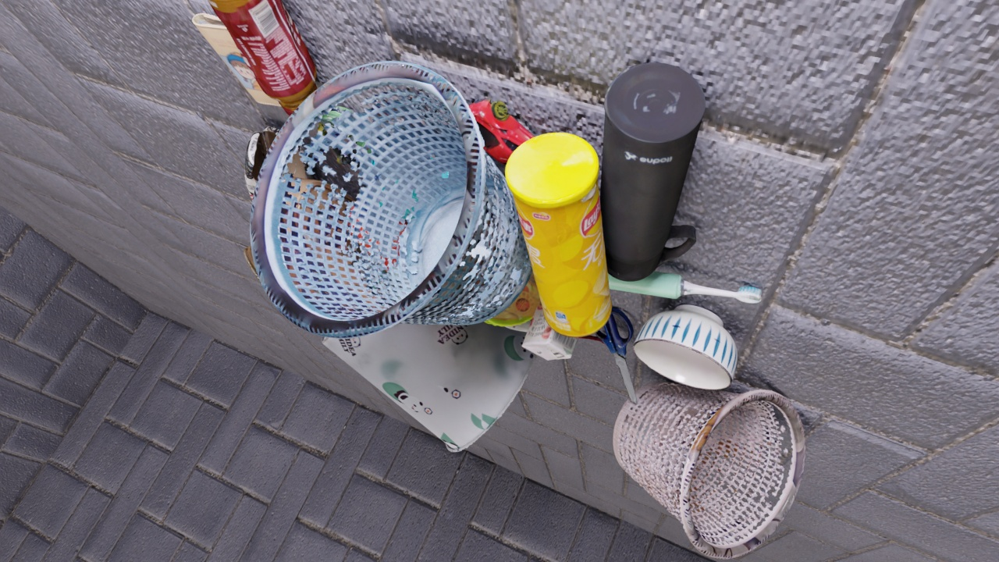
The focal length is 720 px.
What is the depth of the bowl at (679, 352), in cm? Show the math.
Opposite edges: (633, 348), (736, 348)
Physical size across the view ≈ 11.9 cm
Apparent size = 736 − 633 = 103 px
Distance from the camera = focal length × physical size ÷ apparent size = 720 × 11.9 ÷ 103 = 83.2 cm
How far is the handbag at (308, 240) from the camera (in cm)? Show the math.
Opposite edges: (306, 170), (306, 294)
Physical size across the view ≈ 16.0 cm
Apparent size = 294 − 170 = 124 px
Distance from the camera = focal length × physical size ÷ apparent size = 720 × 16.0 ÷ 124 = 92.9 cm
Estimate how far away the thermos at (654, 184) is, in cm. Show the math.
Opposite edges: (657, 62), (644, 277)
Physical size across the view ≈ 18.0 cm
Apparent size = √((657 − 644)² + (277 − 62)²) = 215 px
Distance from the camera = focal length × physical size ÷ apparent size = 720 × 18.0 ÷ 215 = 60.3 cm
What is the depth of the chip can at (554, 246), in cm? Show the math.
Opposite edges: (550, 132), (568, 336)
Physical size across the view ≈ 17.9 cm
Apparent size = √((568 − 550)² + (336 − 132)²) = 205 px
Distance from the camera = focal length × physical size ÷ apparent size = 720 × 17.9 ÷ 205 = 62.9 cm
